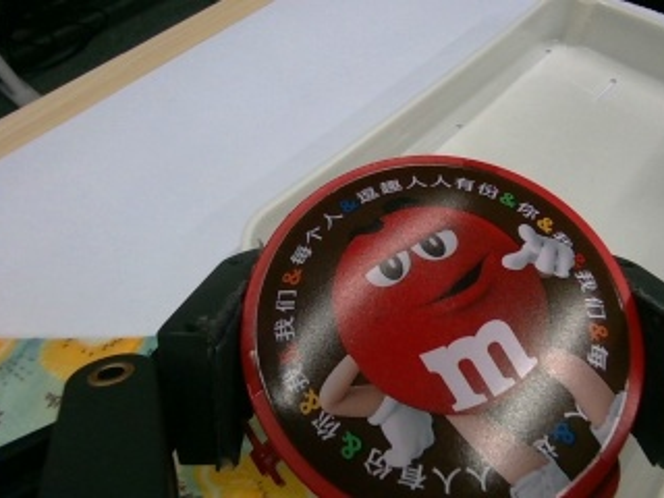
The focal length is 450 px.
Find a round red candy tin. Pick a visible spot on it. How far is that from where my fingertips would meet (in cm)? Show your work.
Where the fingertips would meet: pixel (422, 279), depth ≈ 11.4 cm
Round red candy tin: pixel (443, 351), depth ≈ 7.3 cm
Forward = object depth - fingertip depth = 7.3 - 11.4 = -4.1 cm
Right of the fingertips ≈ 0.0 cm
Down from the fingertips ≈ 0.9 cm
Total distance = √(forward² + right² + down²) = √((-4.1)² + 0.0² + 0.9²) = 4.2 cm
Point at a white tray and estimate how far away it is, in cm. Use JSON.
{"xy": [609, 100], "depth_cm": 32.4}
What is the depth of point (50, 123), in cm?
32.6
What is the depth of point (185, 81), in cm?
34.8
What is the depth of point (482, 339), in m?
0.074
